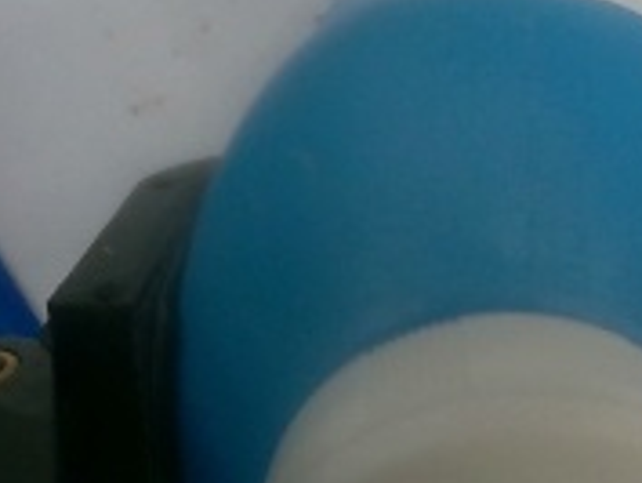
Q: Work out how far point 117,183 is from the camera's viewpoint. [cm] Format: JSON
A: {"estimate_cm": 23.4}
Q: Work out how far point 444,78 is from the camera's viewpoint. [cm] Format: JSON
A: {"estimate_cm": 7.3}
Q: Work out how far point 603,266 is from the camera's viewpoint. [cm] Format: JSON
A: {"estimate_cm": 6.8}
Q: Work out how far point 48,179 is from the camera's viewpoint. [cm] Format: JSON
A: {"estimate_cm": 23.5}
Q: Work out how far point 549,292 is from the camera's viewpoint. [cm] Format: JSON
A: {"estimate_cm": 6.7}
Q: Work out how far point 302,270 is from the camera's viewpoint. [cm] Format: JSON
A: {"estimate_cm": 7.3}
